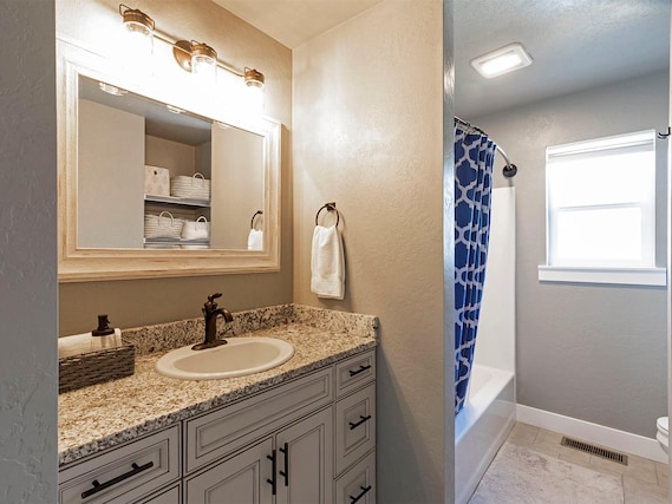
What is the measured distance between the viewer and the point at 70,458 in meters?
0.68

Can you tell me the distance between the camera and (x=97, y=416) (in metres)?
0.82

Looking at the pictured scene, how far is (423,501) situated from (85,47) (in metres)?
2.22

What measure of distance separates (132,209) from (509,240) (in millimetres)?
2555

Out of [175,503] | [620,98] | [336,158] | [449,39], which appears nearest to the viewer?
[175,503]

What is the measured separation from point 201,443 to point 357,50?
5.74 feet

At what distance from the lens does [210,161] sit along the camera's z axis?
1.55 m

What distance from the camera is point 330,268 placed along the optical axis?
66.6 inches

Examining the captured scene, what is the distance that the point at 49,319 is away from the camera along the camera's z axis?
42 cm

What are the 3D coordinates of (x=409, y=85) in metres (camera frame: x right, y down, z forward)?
(0.32, -0.73, 1.48)

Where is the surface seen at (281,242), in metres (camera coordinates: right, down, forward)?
(-0.30, -0.05, 1.87)

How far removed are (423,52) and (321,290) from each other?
117 cm

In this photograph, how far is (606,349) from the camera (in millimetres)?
2345

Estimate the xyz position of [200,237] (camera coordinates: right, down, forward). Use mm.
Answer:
(-618, -64, 1518)

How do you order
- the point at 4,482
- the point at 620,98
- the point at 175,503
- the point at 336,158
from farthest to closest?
the point at 620,98 → the point at 336,158 → the point at 175,503 → the point at 4,482

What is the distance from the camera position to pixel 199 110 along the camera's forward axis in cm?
149

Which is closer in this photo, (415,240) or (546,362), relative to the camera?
(415,240)

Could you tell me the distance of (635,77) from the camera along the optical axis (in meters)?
2.24

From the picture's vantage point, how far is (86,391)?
3.14 feet

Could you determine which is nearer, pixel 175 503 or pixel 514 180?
pixel 175 503

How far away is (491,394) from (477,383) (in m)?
0.28

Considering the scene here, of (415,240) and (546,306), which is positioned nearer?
(415,240)

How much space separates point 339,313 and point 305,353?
1.30 feet
